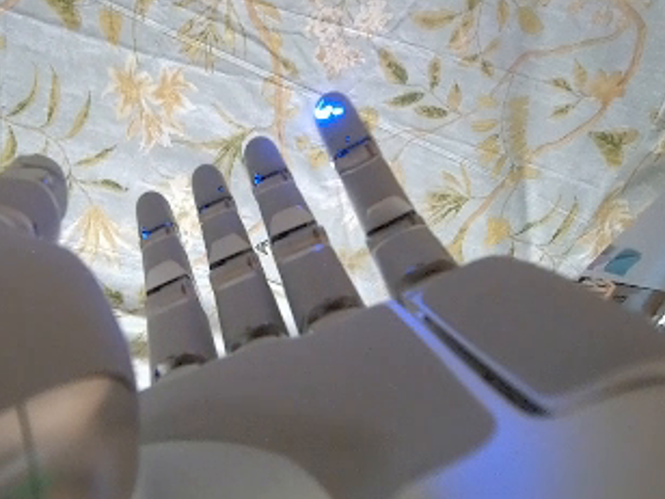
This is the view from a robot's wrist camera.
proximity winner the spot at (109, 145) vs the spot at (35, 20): the spot at (35, 20)
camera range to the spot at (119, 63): 519 millimetres
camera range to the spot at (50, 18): 480 millimetres
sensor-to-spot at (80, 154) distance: 551 millimetres
